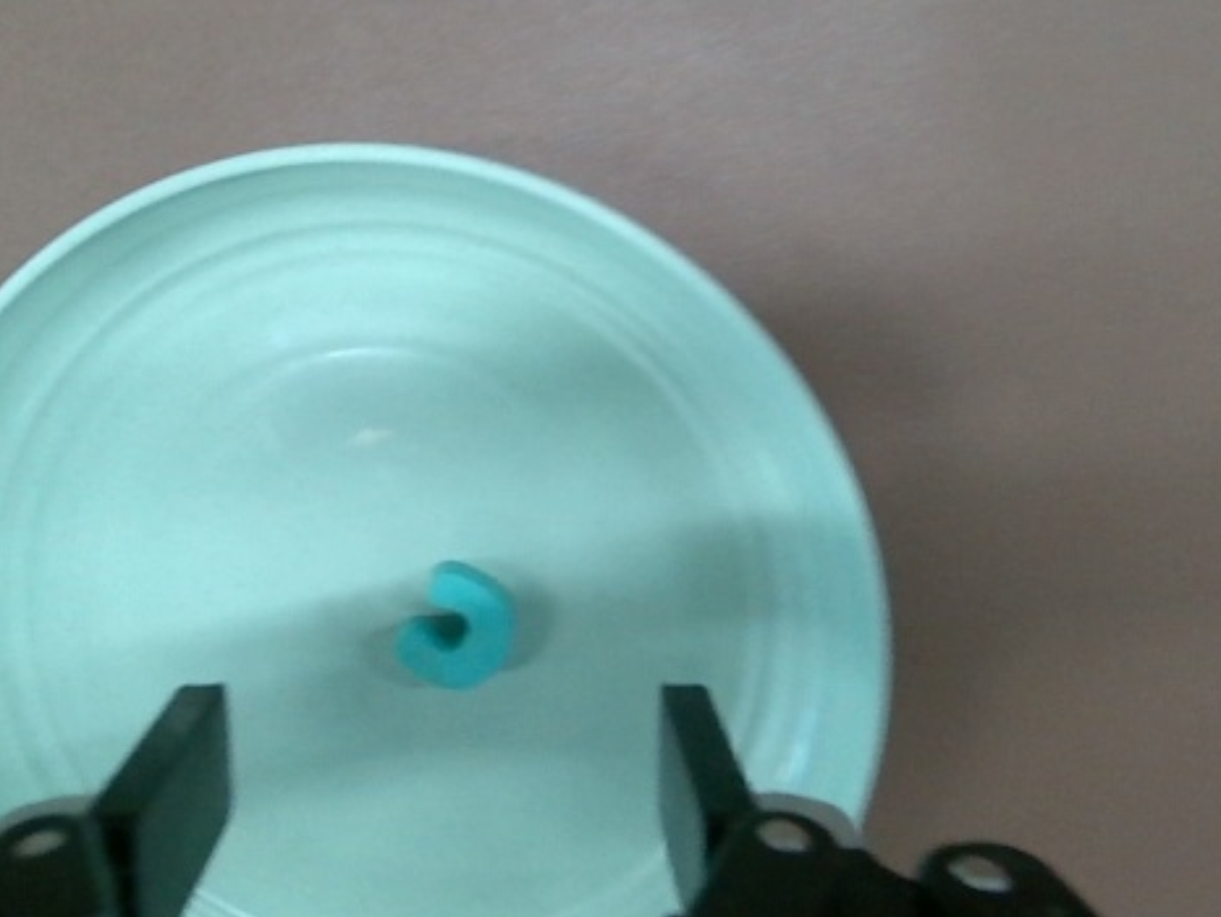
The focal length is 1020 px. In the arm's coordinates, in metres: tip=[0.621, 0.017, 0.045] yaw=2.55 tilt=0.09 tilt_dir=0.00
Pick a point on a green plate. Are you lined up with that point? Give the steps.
Green plate: pixel (56, 362)
Going straight down, the gripper lands at: (470, 623)
Error right in the image ~ -0.081 m
Error up in the image ~ 0.054 m
Image right, in the arm's axes = (cos(yaw), sin(yaw)) = (cos(2.55), sin(2.55)) = (-0.830, 0.558)
Image up, in the arm's axes = (-sin(yaw), cos(yaw)) = (-0.558, -0.830)
Move = error right * image right + error up * image up = -0.081 * (-0.830, 0.558) + 0.054 * (-0.558, -0.830) = (0.037, -0.090) m
Target = tip + move = (0.621, 0.017) + (0.037, -0.090) = (0.658, -0.073) m
Distance to move = sqrt(0.037**2 + (-0.090)**2) = 0.097 m
Lined up (within 0.02 m)? 0.097 >= 0.02, so no
